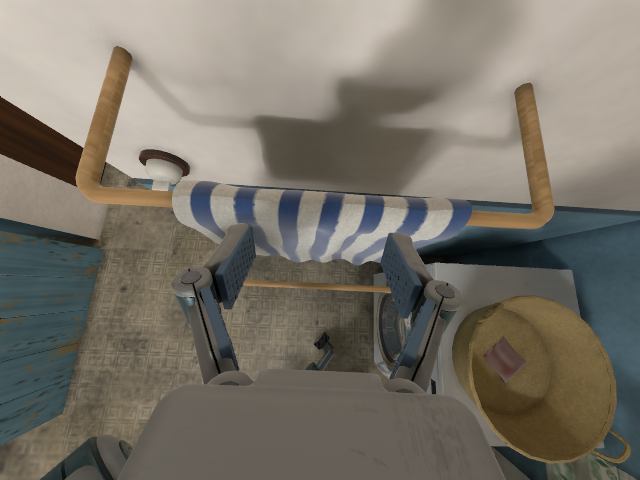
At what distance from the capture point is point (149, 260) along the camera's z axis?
162.2 centimetres

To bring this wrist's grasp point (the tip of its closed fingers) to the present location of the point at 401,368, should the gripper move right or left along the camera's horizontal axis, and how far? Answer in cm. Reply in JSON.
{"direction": "right", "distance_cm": 2.8}

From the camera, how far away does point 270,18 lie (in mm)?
227

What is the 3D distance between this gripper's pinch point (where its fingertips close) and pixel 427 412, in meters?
0.10

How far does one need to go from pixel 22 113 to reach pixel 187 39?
6.082 feet

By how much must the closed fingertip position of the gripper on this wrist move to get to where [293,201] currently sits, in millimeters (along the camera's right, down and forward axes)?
(-26, -44, 86)

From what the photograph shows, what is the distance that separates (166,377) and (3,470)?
1.00m

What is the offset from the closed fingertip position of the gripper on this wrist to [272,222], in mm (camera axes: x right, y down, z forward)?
(-51, -25, 106)

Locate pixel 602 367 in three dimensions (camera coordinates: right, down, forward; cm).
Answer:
(85.9, 38.8, 68.2)

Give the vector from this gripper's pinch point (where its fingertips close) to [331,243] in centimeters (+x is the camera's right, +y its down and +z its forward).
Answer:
(1.5, -0.2, 15.2)

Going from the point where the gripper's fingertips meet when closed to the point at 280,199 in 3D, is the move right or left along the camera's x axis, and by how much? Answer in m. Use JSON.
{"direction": "left", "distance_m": 0.039}

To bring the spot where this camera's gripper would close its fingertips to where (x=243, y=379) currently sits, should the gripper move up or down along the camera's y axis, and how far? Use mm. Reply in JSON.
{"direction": "down", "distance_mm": 33}

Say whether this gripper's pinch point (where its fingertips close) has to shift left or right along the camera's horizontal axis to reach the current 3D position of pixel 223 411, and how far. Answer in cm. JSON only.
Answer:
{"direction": "left", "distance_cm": 1.9}

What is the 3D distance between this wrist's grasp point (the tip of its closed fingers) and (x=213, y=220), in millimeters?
154

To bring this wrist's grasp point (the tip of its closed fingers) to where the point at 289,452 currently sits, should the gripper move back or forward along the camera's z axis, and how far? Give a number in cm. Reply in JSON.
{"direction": "back", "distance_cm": 9.5}

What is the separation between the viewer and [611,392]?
657 millimetres

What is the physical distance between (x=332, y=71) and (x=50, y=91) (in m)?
0.41

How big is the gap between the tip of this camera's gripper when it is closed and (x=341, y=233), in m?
0.12

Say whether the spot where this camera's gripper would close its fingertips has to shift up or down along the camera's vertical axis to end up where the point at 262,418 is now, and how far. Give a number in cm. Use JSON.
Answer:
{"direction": "down", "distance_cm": 3.0}

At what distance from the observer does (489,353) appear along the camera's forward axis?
78.5 cm
